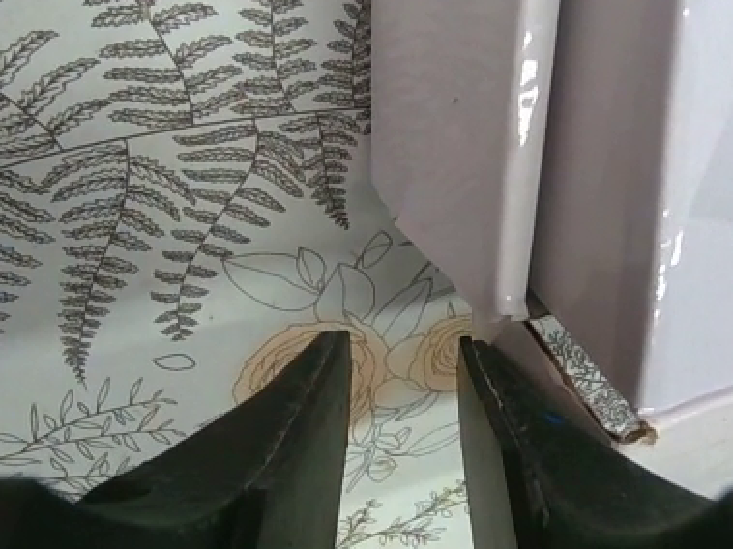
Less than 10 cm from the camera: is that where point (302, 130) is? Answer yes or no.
No
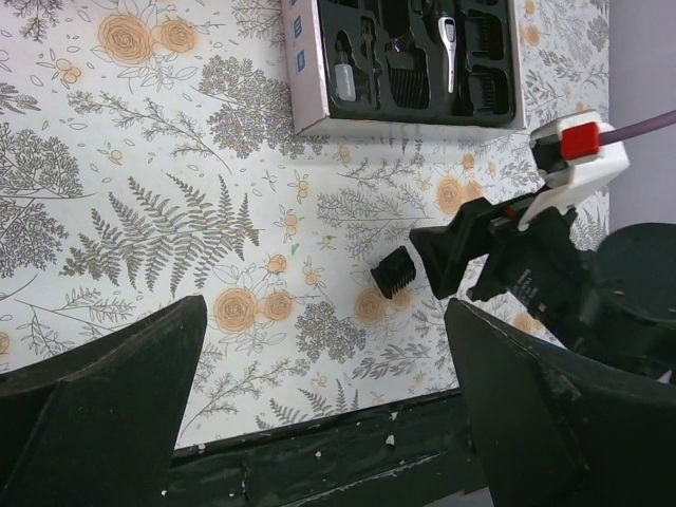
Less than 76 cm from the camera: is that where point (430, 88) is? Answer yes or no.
Yes
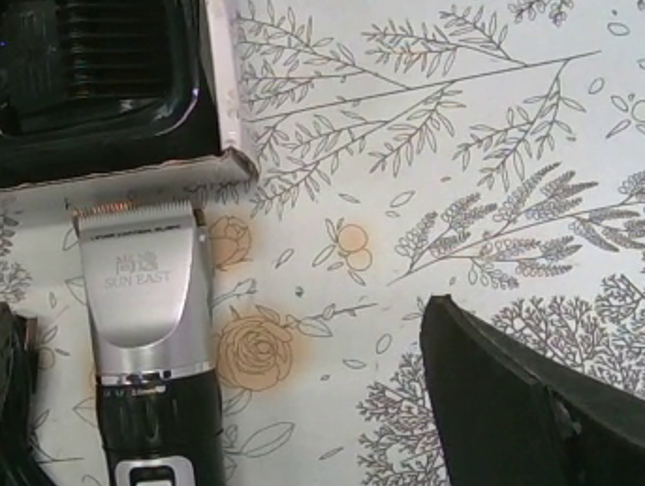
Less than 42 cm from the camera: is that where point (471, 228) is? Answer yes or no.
Yes
